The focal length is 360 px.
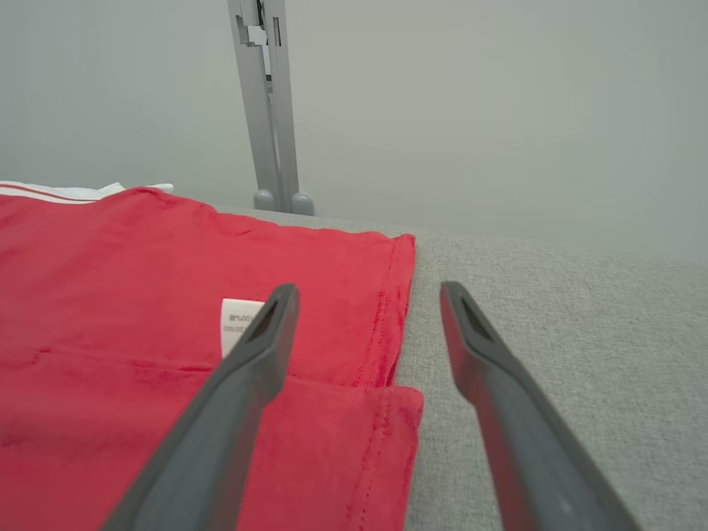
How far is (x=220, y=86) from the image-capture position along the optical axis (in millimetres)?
566

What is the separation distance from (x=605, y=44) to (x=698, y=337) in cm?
40.7

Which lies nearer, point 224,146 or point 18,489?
point 18,489

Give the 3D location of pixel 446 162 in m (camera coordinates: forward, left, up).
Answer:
(0.569, -0.146, 0.161)

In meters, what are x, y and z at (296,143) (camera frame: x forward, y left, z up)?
(0.600, 0.095, 0.202)

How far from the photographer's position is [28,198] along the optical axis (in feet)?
1.087

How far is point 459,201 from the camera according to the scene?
60.4cm

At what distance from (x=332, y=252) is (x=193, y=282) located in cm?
9.8

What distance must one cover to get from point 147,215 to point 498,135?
474 mm

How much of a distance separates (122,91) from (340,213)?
0.421 meters

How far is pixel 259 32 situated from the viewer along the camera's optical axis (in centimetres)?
51.2

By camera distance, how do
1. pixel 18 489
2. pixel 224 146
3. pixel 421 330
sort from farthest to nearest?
pixel 224 146, pixel 421 330, pixel 18 489

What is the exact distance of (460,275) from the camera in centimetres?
25.7

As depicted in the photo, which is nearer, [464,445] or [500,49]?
[464,445]

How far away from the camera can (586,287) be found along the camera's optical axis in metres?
0.253

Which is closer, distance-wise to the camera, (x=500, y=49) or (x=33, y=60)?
(x=500, y=49)

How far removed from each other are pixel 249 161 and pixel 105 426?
0.549m

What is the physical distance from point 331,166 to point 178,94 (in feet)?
0.903

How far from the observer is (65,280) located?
235 millimetres

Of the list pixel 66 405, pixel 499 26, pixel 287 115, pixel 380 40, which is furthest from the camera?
pixel 287 115

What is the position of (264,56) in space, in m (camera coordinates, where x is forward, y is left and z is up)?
(0.530, 0.132, 0.309)

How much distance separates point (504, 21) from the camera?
17.70 inches

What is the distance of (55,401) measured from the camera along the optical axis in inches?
6.23
